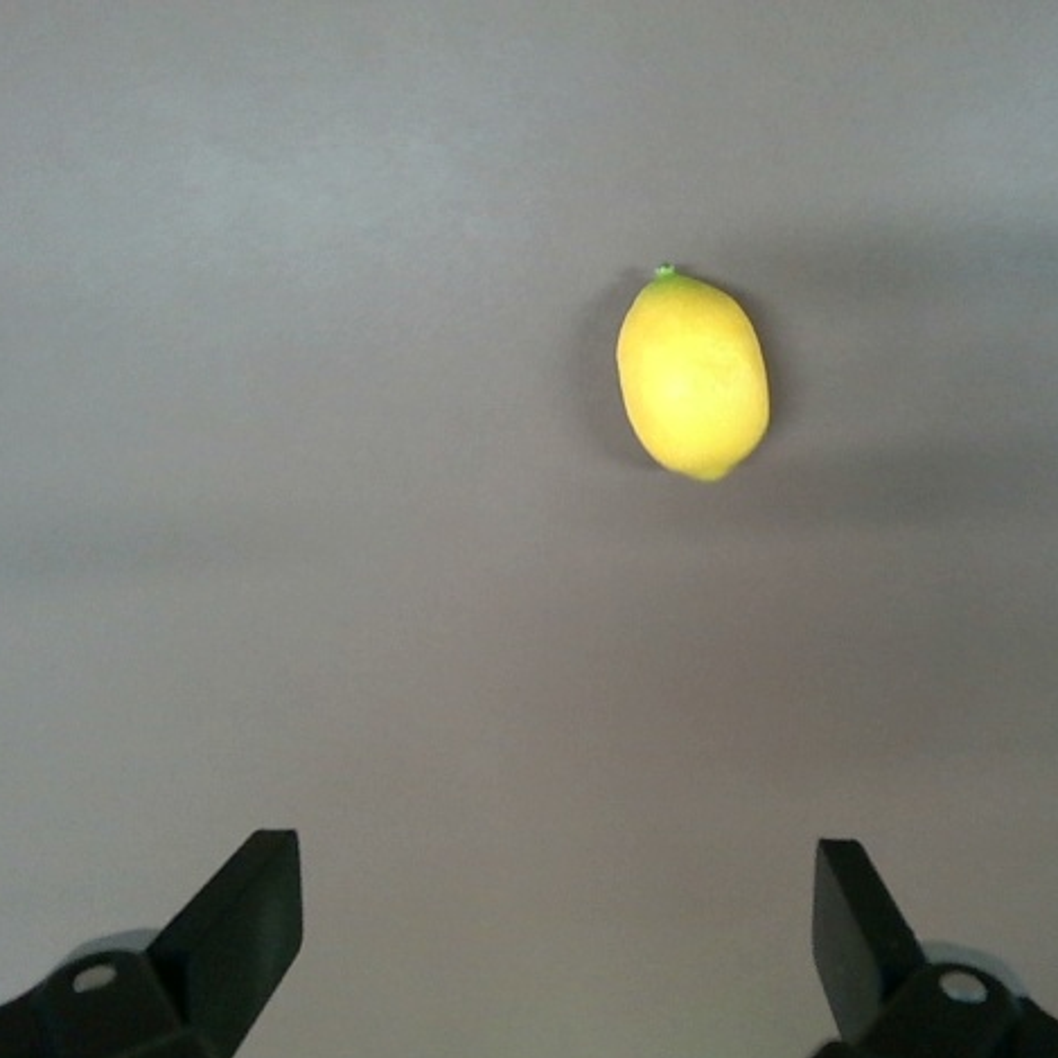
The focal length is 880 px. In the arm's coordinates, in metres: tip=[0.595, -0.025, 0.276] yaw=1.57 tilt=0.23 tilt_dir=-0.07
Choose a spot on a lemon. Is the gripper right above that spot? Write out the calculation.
Lemon: pixel (689, 355)
Spot straight below the gripper: (600, 495)
Gap right in the picture ≈ 0.039 m
Gap up in the picture ≈ 0.074 m
Picture right, in the arm's axes = (cos(yaw), sin(yaw)) = (cos(1.57), sin(1.57)) = (0.001, 1.000)
Picture up, in the arm's axes = (-sin(yaw), cos(yaw)) = (-1.000, 0.001)
Move = gap right × picture right + gap up × picture up = 0.039 × (0.001, 1.000) + 0.074 × (-1.000, 0.001) = (-0.074, 0.039) m
New position = tip + move = (0.595, -0.025) + (-0.074, 0.039) = (0.521, 0.014) m
Distance to move = √((-0.074)² + 0.039²) = 0.084 m
Lined up (within 0.02 m)? 0.084 ≥ 0.02, so no
